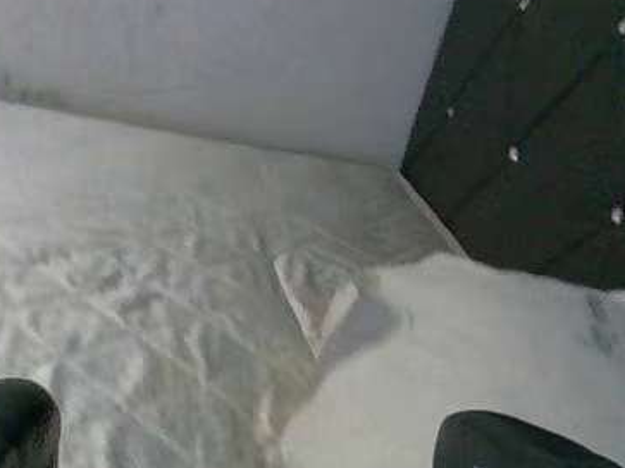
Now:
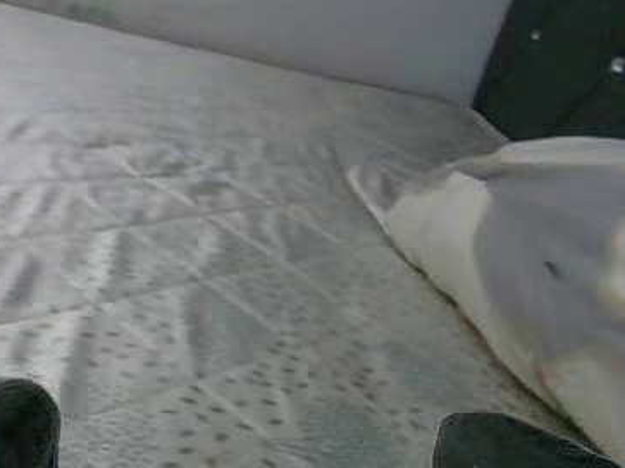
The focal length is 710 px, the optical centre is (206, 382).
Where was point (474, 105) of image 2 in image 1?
[402, 169]
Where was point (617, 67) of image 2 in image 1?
[513, 156]
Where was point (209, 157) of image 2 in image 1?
[143, 263]
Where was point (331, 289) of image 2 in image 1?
[243, 406]
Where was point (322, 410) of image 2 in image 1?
out of view
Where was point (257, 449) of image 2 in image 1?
out of view
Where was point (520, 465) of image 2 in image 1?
on the gripper
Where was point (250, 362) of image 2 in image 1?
out of view
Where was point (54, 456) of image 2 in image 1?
on the gripper
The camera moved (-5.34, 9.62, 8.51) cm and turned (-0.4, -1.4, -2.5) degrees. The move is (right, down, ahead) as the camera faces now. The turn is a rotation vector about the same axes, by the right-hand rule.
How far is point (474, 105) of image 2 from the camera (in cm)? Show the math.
Same point in image 1: (402, 169)
Lens distortion: small
Corrected for the turn = (402, 169) rotated by (0.4, 1.4, 2.5) degrees = (431, 171)
Shift in y = 171 - 105 = 66 px
Pixels from centre = 171 - 382 = -211 px
Depth = (focal length × move down - pixels from centre × move ahead) / shift = (710 × 9.62 - (-211) × 8.51) / 66 = (6830.2 - (-1795.61)) / 66 = 8625.81 / 66 = 130.7 cm
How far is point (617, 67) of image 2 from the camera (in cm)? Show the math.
Same point in image 1: (513, 156)
Lens distortion: small
Corrected for the turn = (513, 156) rotated by (0.4, 1.4, 2.5) degrees = (544, 162)
Shift in y = 162 - 67 = 95 px
Pixels from centre = 162 - 382 = -220 px
Depth = (focal length × move down - pixels from centre × move ahead) / shift = (710 × 9.62 - (-220) × 8.51) / 95 = (6830.2 - (-1872.2)) / 95 = 8702.4 / 95 = 91.6 cm
